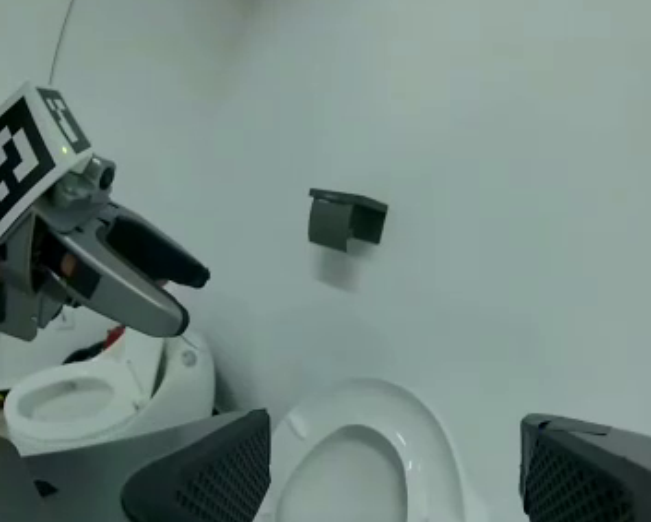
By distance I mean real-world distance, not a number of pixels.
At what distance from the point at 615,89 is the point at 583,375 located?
1.918 feet

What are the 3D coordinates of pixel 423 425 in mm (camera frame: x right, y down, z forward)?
(117, 211, 302)

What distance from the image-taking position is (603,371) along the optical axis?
0.31 m

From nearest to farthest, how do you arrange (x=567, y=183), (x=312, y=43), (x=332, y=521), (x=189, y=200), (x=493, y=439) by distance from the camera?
1. (x=332, y=521)
2. (x=567, y=183)
3. (x=493, y=439)
4. (x=312, y=43)
5. (x=189, y=200)

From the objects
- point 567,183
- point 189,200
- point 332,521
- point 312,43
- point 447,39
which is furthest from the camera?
point 189,200

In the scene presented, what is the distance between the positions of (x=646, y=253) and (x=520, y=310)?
26.5 cm

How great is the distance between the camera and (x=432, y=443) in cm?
28.6

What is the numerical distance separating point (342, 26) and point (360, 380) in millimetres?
1093

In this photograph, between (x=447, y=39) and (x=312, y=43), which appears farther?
(x=312, y=43)

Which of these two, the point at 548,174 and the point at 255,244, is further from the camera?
the point at 255,244

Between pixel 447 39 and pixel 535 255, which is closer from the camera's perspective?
pixel 535 255

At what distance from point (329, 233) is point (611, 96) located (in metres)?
0.68

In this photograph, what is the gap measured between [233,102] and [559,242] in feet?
4.73

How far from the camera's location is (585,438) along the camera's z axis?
3.9 centimetres

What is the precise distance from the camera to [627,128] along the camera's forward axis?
0.995 ft

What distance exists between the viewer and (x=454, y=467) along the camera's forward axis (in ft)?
0.84

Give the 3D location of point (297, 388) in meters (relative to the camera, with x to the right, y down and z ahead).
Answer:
(-0.100, 0.401, 0.845)

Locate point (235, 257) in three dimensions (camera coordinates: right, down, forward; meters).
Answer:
(-0.358, -0.016, 1.115)

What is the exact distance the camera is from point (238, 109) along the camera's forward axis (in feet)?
4.02

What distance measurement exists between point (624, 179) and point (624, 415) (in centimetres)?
45.3

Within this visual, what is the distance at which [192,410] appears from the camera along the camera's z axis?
755 mm

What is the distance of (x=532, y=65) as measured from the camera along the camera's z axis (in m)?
0.43

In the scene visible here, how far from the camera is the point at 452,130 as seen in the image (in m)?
0.56
